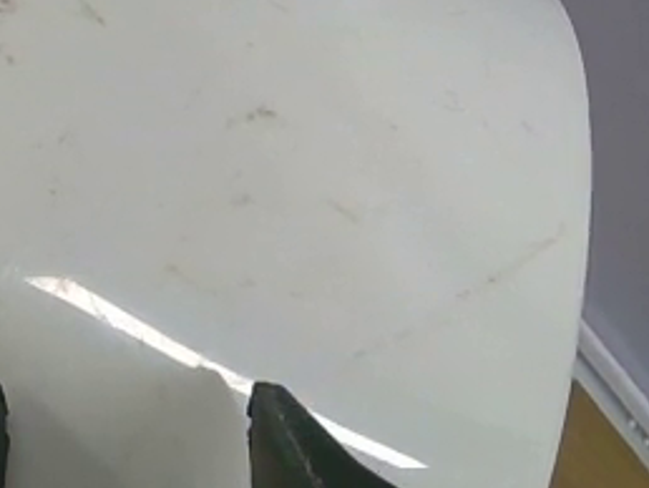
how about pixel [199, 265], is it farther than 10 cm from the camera Yes
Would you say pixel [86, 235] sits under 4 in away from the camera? No
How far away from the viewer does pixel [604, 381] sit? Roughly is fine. 50 cm
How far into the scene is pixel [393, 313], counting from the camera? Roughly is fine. 17 cm
